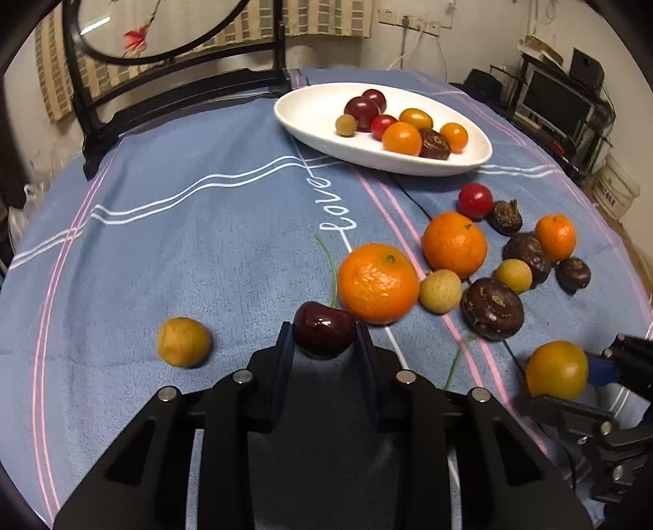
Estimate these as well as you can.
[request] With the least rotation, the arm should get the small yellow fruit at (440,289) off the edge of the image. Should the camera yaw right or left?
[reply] left
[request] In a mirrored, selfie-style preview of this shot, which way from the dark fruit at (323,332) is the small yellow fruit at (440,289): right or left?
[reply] left
